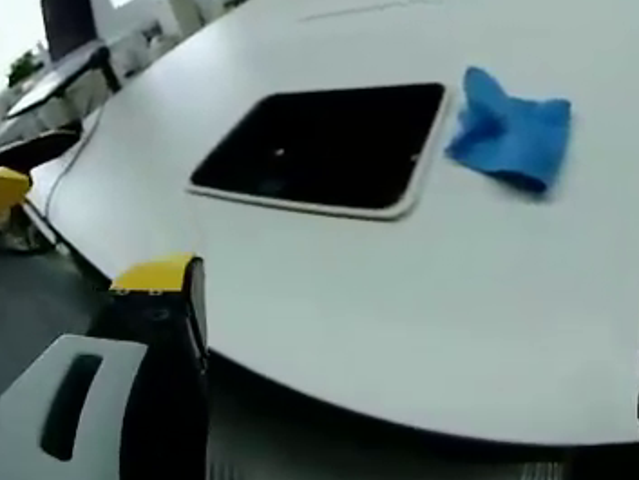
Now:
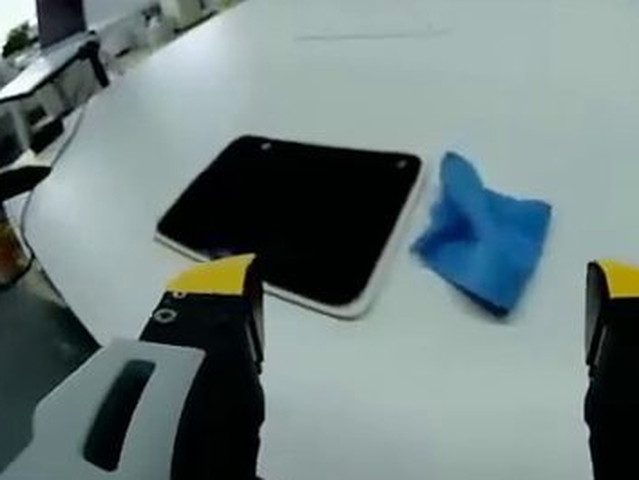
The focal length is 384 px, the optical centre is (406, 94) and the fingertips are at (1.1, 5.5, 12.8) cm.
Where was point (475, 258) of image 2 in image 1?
[508, 144]
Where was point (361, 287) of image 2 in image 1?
[401, 190]
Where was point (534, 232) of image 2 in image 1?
[559, 122]
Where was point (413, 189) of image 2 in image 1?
[440, 108]
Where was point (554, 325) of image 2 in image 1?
[593, 203]
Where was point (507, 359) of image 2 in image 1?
[552, 236]
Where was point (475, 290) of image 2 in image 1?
[512, 170]
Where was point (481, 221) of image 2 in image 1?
[508, 116]
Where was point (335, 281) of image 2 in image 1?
[375, 190]
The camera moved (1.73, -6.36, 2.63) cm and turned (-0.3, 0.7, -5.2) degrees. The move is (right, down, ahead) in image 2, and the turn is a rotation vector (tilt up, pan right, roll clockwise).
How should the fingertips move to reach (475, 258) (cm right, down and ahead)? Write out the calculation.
In image 1: (508, 144)
Lens distortion: too large to triangulate
Depth by eye ≈ 22.2 cm
Right of the camera ≈ 4.3 cm
Down from the camera ≈ 10.2 cm
Offset = (right, down, depth) − fingertips = (4.3, 10.2, 22.2) − (1.1, 5.5, 12.8) = (3.2, 4.7, 9.4) cm
Would the fingertips close on that exact spot? no
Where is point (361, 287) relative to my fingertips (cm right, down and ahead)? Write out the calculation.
In image 1: (401, 190)
Lens distortion: too large to triangulate
Depth by eye ≈ 22.6 cm
Right of the camera ≈ -2.9 cm
Down from the camera ≈ 12.5 cm
Offset = (right, down, depth) − fingertips = (-2.9, 12.5, 22.6) − (1.1, 5.5, 12.8) = (-4.0, 7.0, 9.8) cm
Would the fingertips close on that exact spot? no
